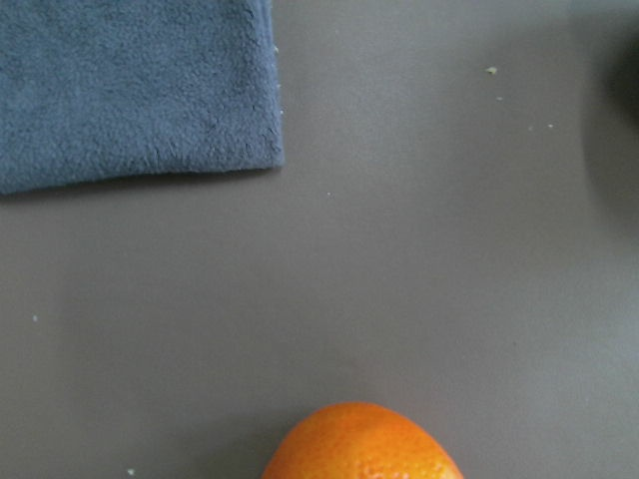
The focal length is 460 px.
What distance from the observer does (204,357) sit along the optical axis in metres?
0.181

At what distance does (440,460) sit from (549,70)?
174 millimetres

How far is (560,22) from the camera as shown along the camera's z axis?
21.4 centimetres

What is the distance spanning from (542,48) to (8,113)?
0.228 meters

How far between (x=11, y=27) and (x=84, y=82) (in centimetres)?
3.9

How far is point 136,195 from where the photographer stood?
0.621ft

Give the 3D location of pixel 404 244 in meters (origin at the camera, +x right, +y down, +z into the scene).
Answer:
(0.035, 0.003, 0.193)

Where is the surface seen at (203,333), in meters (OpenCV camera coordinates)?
(-0.046, 0.038, 0.182)

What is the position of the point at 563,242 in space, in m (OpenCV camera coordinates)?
(0.104, 0.002, 0.198)

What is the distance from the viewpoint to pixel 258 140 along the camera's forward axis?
0.603 ft

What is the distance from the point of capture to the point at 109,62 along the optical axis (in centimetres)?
18.6

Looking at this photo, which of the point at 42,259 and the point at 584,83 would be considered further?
the point at 584,83

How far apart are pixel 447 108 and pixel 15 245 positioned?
0.189 metres

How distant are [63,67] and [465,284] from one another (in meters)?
0.186

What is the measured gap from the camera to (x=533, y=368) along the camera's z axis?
0.188 m

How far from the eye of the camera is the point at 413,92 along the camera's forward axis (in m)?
0.204

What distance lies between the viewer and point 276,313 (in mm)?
185

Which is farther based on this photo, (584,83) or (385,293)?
(584,83)

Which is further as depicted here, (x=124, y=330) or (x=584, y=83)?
(x=584, y=83)

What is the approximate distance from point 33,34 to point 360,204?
151 mm

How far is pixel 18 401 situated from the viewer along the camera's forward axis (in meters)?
0.174
